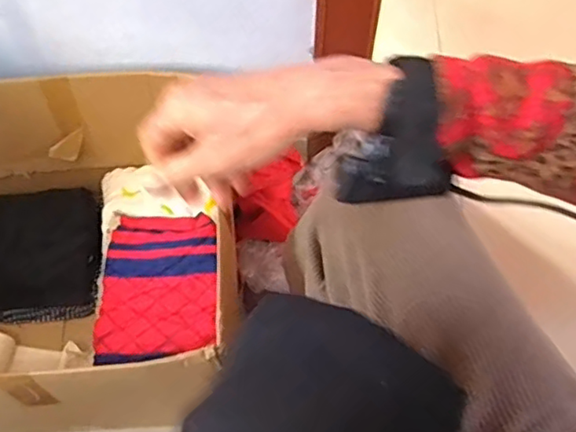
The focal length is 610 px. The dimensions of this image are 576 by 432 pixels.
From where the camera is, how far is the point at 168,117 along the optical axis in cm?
35.9

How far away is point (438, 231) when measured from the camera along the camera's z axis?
0.519m

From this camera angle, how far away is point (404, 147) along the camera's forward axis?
0.339m

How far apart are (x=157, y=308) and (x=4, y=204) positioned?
348 millimetres

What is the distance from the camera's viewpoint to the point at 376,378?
10.34 inches

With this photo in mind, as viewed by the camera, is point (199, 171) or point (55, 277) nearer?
point (199, 171)

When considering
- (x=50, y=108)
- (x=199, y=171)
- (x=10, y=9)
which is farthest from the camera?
(x=50, y=108)

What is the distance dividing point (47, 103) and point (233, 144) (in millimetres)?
644

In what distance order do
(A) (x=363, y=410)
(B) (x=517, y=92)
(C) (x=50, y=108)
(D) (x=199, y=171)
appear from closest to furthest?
(A) (x=363, y=410)
(B) (x=517, y=92)
(D) (x=199, y=171)
(C) (x=50, y=108)

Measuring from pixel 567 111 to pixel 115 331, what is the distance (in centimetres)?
70.2

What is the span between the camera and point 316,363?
25.7 cm

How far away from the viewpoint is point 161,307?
2.842 feet

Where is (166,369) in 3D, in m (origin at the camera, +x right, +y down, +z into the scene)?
(-0.131, 0.167, 0.652)

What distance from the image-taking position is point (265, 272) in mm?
912

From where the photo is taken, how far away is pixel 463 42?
125.2 centimetres

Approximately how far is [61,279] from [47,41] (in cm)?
36.2

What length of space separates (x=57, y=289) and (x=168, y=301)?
202 mm

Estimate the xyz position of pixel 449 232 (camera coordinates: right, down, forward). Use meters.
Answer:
(0.136, 0.014, 0.517)

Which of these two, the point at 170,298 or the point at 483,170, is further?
the point at 170,298

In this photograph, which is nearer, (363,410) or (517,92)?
(363,410)

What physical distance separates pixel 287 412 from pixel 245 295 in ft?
2.301

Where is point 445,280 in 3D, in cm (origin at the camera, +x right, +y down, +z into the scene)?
(13.1, 5.3, 51.3)

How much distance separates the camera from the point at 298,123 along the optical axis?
13.19 inches
